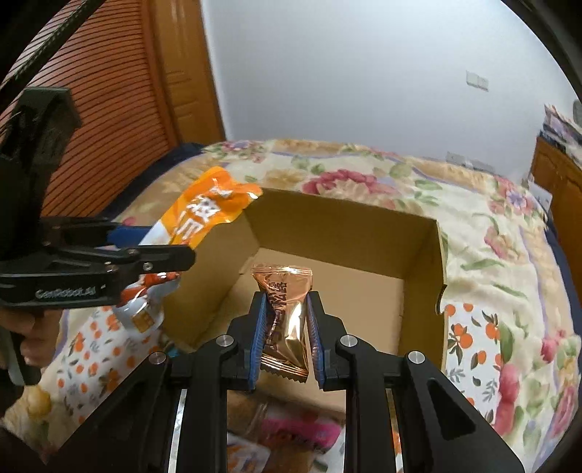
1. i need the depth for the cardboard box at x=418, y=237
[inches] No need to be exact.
That's 10 in.
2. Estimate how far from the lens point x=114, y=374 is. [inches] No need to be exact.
Roughly 9 in from the viewpoint.
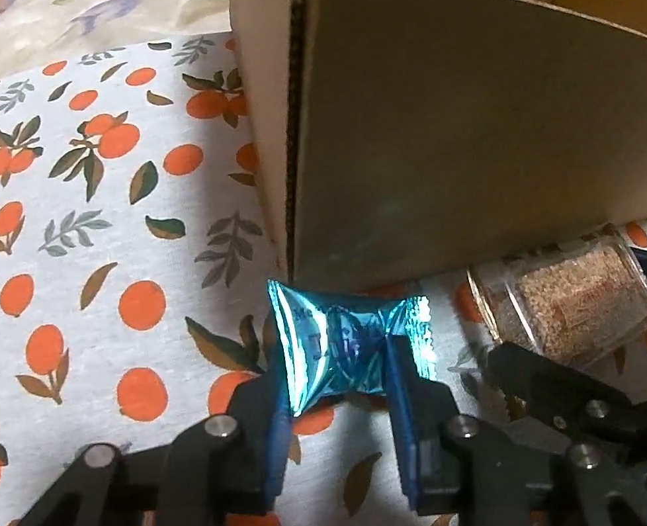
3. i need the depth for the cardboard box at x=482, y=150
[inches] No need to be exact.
That's 4 in.
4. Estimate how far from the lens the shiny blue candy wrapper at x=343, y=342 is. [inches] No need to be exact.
Roughly 5 in from the viewpoint.
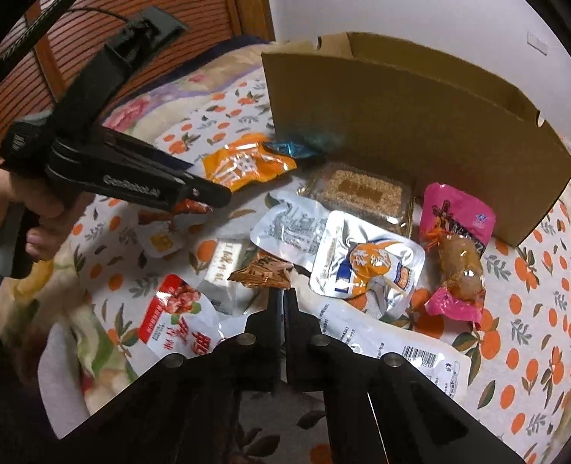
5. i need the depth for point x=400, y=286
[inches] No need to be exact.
That's 6 in.
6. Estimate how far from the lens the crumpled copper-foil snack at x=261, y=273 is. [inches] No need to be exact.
Roughly 6 in from the viewpoint.
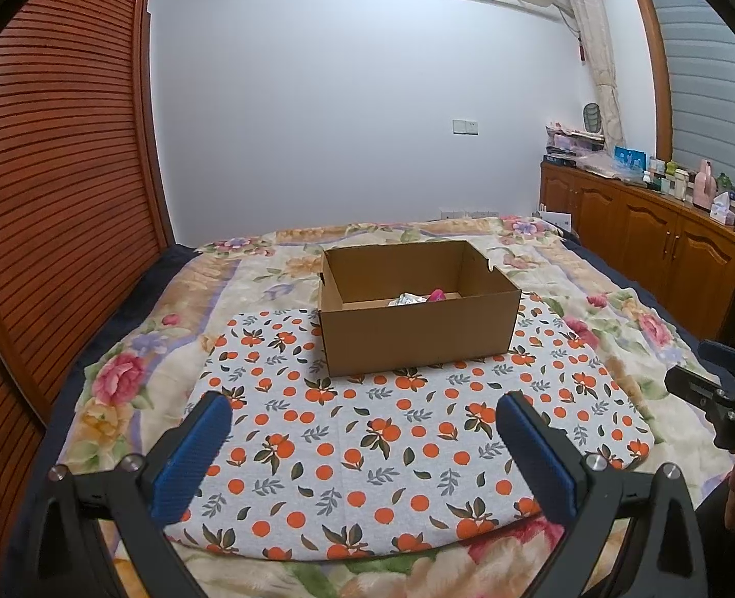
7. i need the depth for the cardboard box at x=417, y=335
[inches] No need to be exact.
That's 18 in.
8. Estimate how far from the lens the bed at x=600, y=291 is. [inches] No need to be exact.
Roughly 28 in from the viewpoint.
